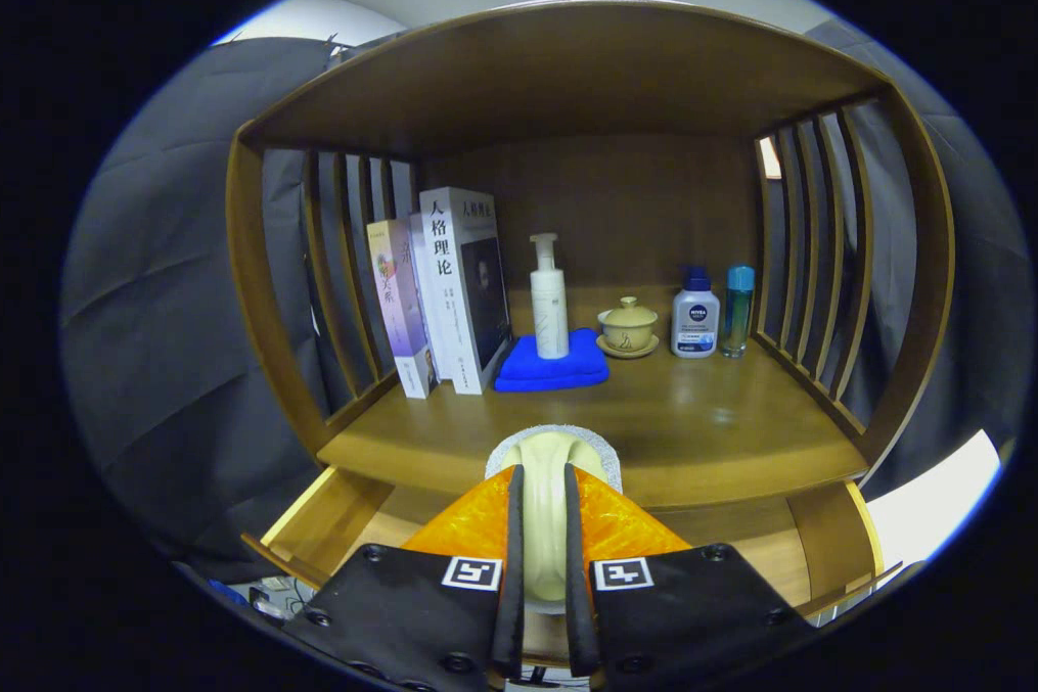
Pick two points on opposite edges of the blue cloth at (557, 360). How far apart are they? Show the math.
Actual size ~ 12.7 cm
Endpoints: (501, 368), (603, 355)
Size in pixels = sqrt((603 - 501)**2 + (368 - 355)**2) = 103 px
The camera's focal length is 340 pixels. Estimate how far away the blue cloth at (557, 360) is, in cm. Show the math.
Distance = focal length * actual size / size in pixels = 340 * 12.7 / 103 = 41.9 cm
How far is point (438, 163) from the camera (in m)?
0.461
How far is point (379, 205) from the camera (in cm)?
38.2
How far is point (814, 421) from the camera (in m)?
0.253
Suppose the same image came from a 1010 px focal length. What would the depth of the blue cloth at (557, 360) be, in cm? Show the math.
Distance = focal length * actual size / size in pixels = 1010 * 12.7 / 103 = 124.5 cm
